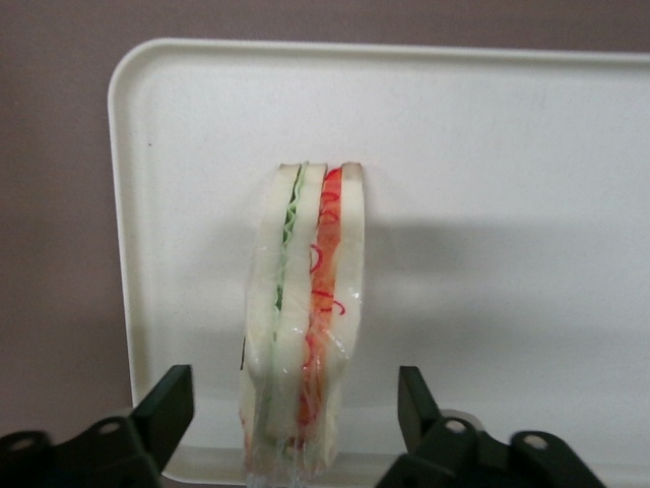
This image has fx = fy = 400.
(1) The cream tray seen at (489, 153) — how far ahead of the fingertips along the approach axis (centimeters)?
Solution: about 7.1 cm
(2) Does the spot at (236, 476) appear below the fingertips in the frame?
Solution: yes
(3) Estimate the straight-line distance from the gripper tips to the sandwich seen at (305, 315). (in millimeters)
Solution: about 26 mm
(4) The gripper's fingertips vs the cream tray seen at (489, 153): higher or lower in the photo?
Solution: lower
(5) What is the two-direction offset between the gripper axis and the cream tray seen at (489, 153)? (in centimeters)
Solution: right 10.2 cm and up 9.5 cm
